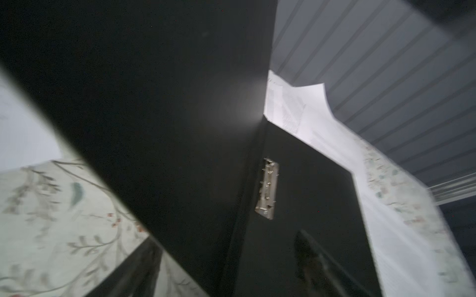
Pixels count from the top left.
### pointing at the paper located at (x=37, y=139): required horizontal and vertical move
Left 0.205 m, up 0.012 m.

### With 0.2 m more along my pointing direction, would I still be short of the paper located at (x=37, y=139)?
No.

